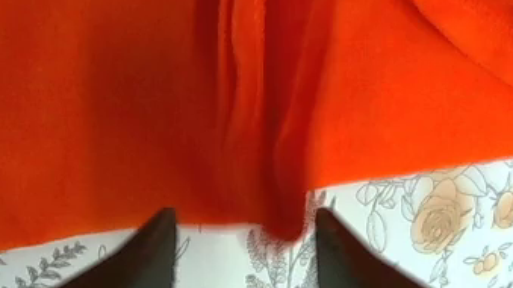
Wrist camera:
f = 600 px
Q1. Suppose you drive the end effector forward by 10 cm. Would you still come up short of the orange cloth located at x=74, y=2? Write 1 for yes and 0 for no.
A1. 0

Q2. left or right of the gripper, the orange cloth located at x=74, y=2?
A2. Left.

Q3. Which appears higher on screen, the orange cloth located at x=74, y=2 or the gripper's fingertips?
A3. The orange cloth located at x=74, y=2.

